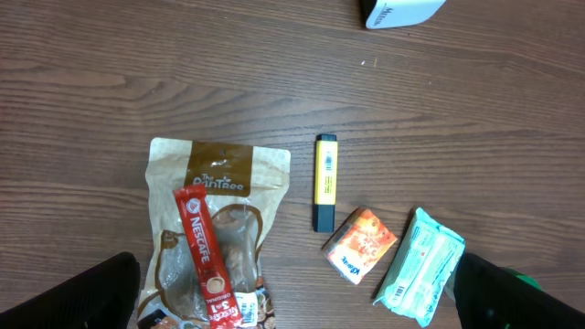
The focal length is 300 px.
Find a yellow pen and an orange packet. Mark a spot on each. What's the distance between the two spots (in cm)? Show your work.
Yellow pen: at (325, 181), depth ≈ 35.0 cm
Orange packet: at (360, 244), depth ≈ 34.5 cm
Difference across the image ≈ 8.3 cm
Depth difference = 35.0 - 34.5 = 0.5 cm
Distance = sqrt(difference across the image^2 + depth difference^2) = sqrt(8.3^2 + 0.5^2) = 8.3 cm
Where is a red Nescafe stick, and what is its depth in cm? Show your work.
Pixel: (206, 265)
Opposite edges: (194, 261), (220, 254)
Apparent size = sqrt((220 - 194)^2 + (261 - 254)^2) = 27 px
Actual size ≈ 2.7 cm
Distance = focal length * actual size / apparent size = 300 * 2.7 / 27 = 30.0 cm
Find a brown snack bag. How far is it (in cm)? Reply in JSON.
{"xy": [219, 228], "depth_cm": 31.9}
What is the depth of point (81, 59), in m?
0.318
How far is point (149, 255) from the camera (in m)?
0.330
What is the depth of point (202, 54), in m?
0.340
